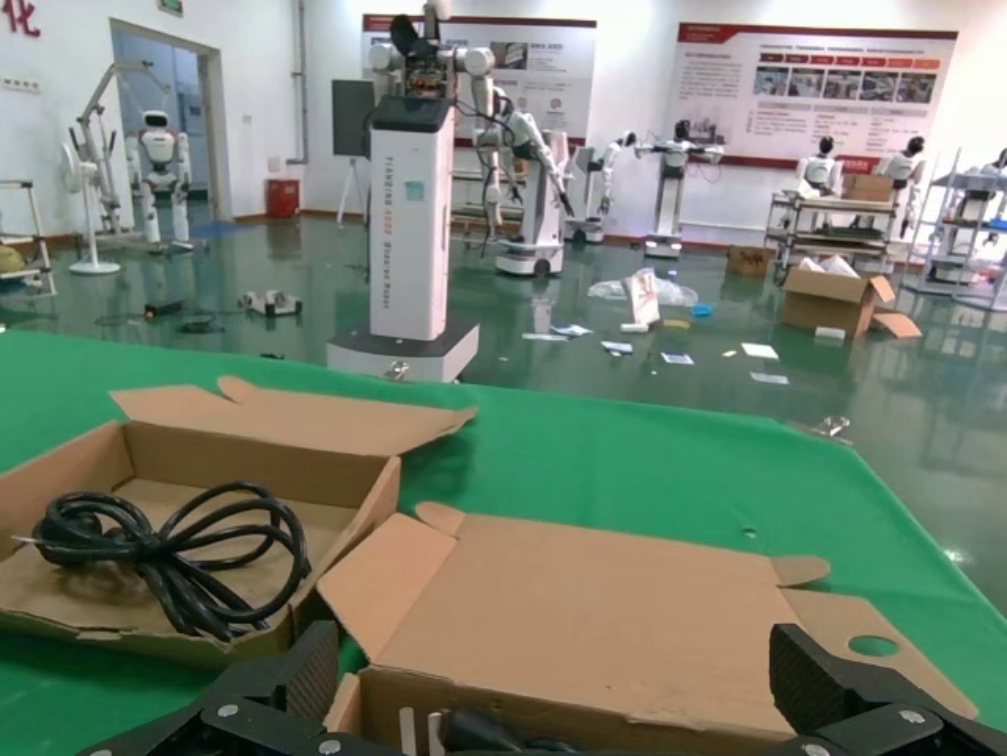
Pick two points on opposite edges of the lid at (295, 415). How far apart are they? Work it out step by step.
Real size ~ 31.3 cm
Endpoints: (115, 392), (443, 435)
Size in the image = sqrt((443 - 115)**2 + (435 - 392)**2) = 331 px
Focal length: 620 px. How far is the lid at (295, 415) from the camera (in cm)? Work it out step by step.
Distance from the camera = focal length * real size / size in the image = 620 * 31.3 / 331 = 58.6 cm
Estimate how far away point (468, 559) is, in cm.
43.6
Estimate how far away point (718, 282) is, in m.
5.734
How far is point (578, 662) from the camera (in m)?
0.329
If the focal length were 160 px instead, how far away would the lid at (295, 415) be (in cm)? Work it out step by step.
Distance from the camera = focal length * real size / size in the image = 160 * 31.3 / 331 = 15.1 cm
